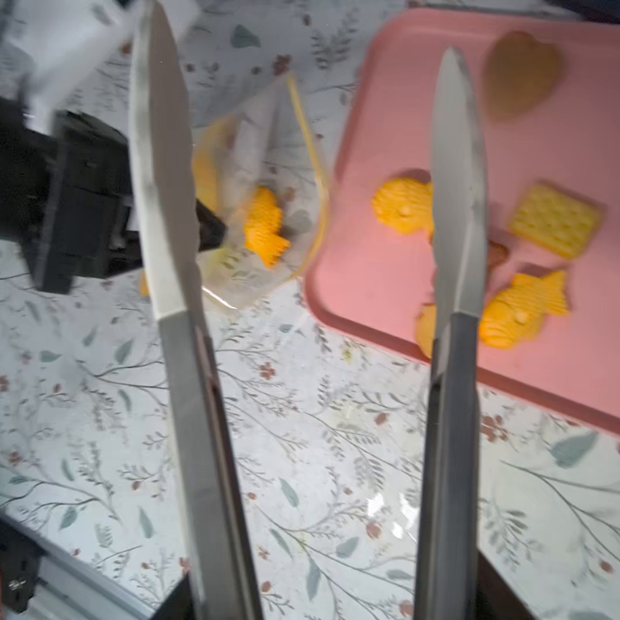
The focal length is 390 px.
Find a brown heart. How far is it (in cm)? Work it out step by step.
Position in the image: (523, 73)
Edges: (485, 64), (548, 96)
Size in the image = sqrt((548 - 485)^2 + (96 - 64)^2) = 71 px
Actual size: about 4.6 cm
Distance = focal length * actual size / size in the image = 390 * 4.6 / 71 = 25.3 cm
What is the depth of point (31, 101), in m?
0.182
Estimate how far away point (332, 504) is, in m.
0.309
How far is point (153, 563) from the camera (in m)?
0.365
